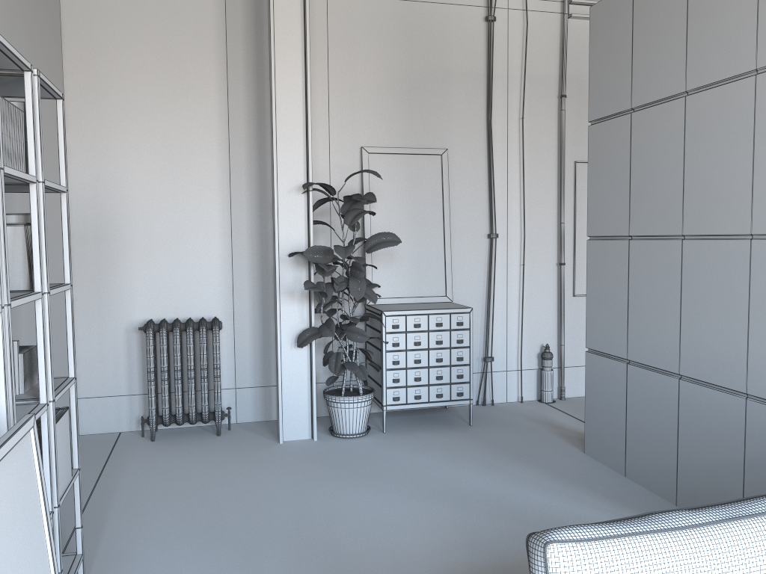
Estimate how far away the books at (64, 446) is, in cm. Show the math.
Opposite edges: (59, 407), (63, 493)
Actual size ≈ 36.1 cm
Size in the image = √((63 - 59)² + (493 - 407)²) = 86 px
Focal length ≈ 660 px
Depth = focal length · actual size / size in the image = 660 · 36.1 / 86 = 277.0 cm
